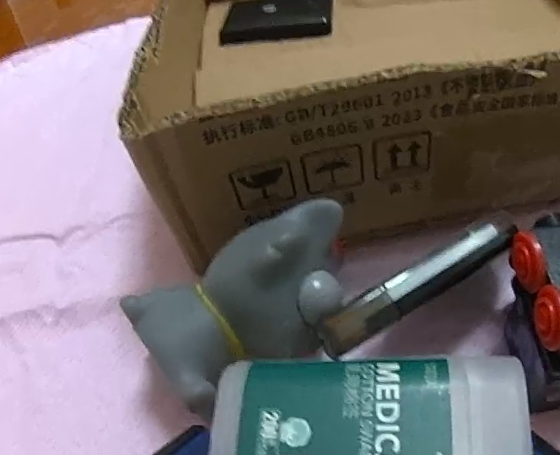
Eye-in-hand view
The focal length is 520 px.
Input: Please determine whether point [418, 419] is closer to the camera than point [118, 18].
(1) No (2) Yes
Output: (2) Yes
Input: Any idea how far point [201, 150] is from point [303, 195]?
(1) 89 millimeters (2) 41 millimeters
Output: (2) 41 millimeters
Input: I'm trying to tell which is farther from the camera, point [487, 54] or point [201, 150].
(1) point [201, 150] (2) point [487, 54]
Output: (2) point [487, 54]
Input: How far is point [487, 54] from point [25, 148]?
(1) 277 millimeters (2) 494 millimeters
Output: (1) 277 millimeters
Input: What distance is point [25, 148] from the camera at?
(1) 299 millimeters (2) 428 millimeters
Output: (1) 299 millimeters
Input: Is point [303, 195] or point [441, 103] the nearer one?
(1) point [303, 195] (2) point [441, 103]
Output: (2) point [441, 103]
